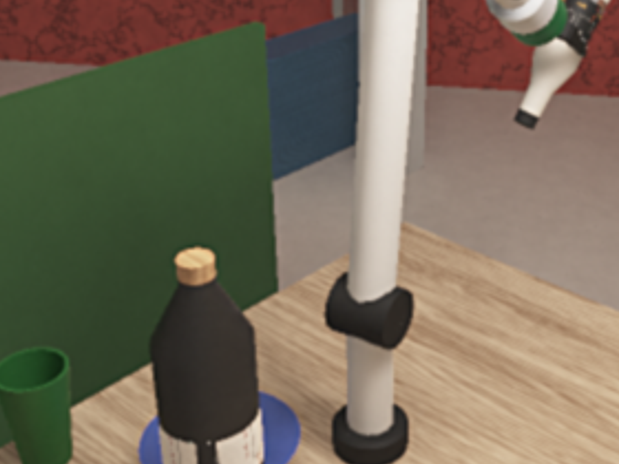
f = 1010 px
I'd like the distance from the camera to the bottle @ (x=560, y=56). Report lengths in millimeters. 1257 mm
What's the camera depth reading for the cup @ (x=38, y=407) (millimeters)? 1041 mm
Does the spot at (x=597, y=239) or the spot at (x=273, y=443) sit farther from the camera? The spot at (x=597, y=239)
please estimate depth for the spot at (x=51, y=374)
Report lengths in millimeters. 1095 mm
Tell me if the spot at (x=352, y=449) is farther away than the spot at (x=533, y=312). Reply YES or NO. NO
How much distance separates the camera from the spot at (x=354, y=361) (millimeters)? 1022 mm
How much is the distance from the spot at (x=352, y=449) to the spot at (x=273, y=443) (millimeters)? 94 mm
